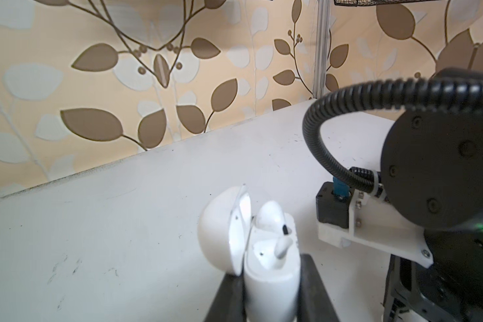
camera proximity the stem seen at (412, 37) vs the lid ... The lid
true width of the lid ... 19 millimeters
